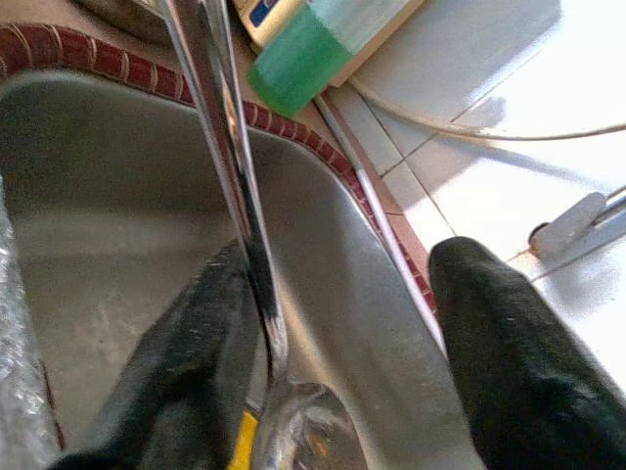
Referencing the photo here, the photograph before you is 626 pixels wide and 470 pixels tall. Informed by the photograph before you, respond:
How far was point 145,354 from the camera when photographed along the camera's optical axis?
0.061m

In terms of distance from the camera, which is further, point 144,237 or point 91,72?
point 144,237

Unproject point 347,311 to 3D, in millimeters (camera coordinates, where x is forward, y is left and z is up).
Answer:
(402, -36, -83)

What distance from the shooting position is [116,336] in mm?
298

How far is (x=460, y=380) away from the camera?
0.078 metres

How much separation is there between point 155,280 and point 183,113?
0.502ft

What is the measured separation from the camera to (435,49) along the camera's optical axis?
44.7 cm

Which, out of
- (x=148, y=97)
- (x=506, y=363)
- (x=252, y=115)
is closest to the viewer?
(x=506, y=363)

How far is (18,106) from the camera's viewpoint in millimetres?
190

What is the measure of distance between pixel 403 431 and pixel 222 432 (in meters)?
0.354

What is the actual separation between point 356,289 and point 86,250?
0.802 ft

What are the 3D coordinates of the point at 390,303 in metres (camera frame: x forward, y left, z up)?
(0.379, -0.075, -0.070)

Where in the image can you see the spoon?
(236, 195)

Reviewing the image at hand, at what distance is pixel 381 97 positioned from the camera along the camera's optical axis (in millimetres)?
480

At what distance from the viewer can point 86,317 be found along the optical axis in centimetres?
29.0

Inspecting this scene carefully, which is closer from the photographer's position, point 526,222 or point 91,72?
point 91,72

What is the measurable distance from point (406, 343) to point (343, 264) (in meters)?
0.098

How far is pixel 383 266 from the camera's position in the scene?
0.384 meters
